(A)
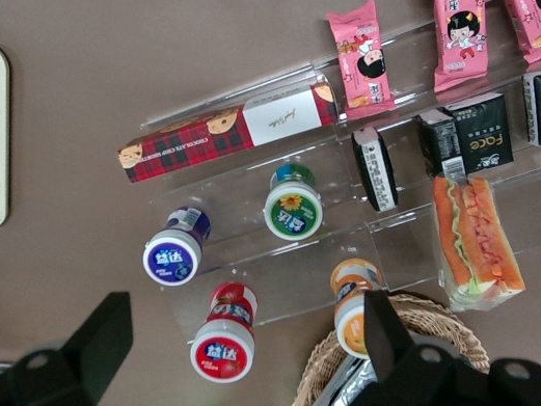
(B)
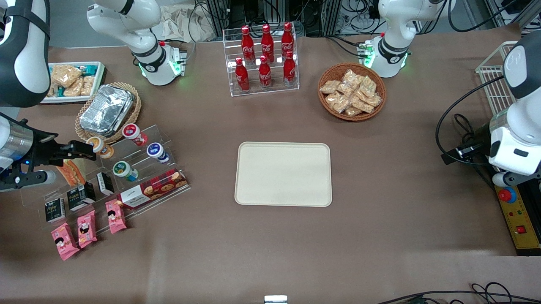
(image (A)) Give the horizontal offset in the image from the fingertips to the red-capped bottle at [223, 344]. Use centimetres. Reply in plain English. Maybe 3.7 cm left.
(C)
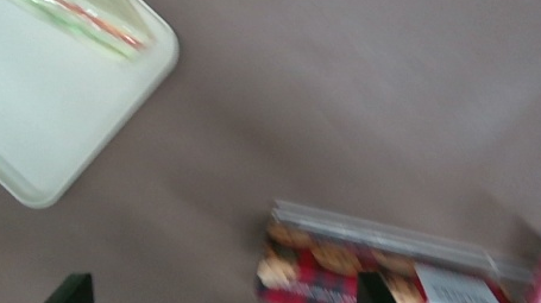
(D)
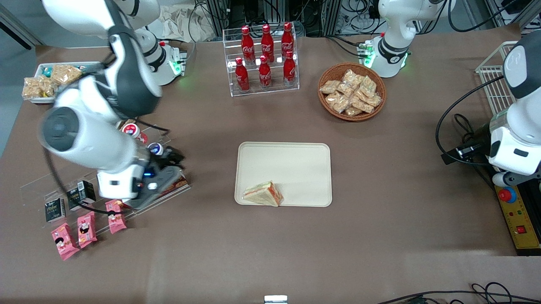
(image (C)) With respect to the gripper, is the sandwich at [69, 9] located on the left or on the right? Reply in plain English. Left, judging by the image.
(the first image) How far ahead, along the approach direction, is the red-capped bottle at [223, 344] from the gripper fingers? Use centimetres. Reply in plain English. Estimated 17.1 cm.
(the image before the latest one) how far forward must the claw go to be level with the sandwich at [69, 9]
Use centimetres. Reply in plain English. That'd be 28.7 cm.
